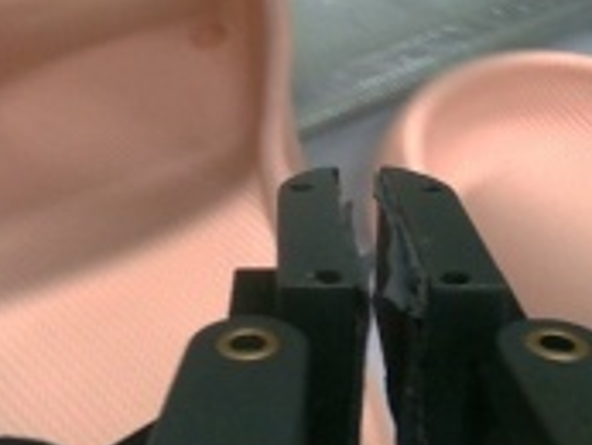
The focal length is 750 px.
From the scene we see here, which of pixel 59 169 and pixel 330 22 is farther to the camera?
pixel 330 22

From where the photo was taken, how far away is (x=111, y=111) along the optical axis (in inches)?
7.67

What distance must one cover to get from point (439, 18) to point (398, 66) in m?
0.034

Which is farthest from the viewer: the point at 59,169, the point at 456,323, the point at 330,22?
the point at 330,22

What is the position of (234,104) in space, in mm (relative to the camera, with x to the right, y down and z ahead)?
(-17, -32, 201)

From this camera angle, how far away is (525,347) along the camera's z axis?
0.241 feet

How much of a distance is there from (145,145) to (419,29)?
0.395 ft

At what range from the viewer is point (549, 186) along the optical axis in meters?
0.149

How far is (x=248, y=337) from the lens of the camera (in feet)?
0.250

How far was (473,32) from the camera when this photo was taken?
26.4 centimetres

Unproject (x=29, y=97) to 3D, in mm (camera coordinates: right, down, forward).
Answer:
(-68, -32, 192)

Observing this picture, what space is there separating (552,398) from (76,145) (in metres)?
0.152

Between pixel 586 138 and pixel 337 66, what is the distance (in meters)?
0.088

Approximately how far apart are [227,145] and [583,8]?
0.154m

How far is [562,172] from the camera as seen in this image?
152 mm

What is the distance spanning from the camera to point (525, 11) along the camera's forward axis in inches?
10.79

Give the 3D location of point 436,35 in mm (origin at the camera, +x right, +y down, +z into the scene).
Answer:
(50, -66, 264)

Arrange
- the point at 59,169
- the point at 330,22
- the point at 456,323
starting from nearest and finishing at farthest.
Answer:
the point at 456,323 < the point at 59,169 < the point at 330,22

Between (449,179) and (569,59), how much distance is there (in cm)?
5.1

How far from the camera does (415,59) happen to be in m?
0.254

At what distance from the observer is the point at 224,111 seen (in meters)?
0.201
